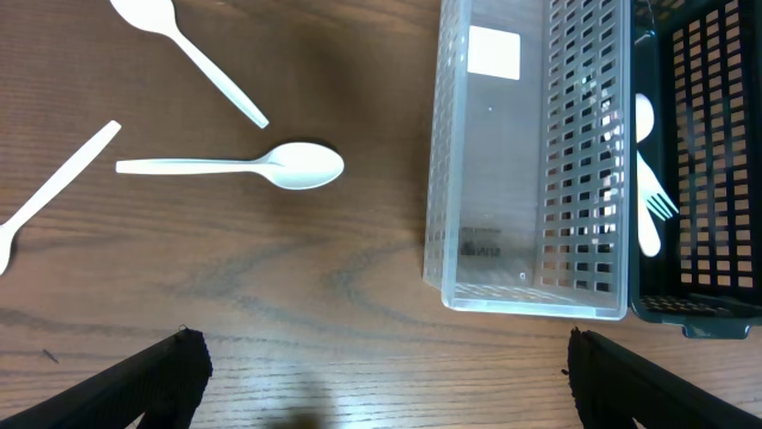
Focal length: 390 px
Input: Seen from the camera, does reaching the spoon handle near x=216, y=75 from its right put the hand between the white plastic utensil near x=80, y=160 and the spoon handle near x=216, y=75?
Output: No
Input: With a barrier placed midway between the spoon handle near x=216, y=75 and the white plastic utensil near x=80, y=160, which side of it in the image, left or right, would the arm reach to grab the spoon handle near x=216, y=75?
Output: Right
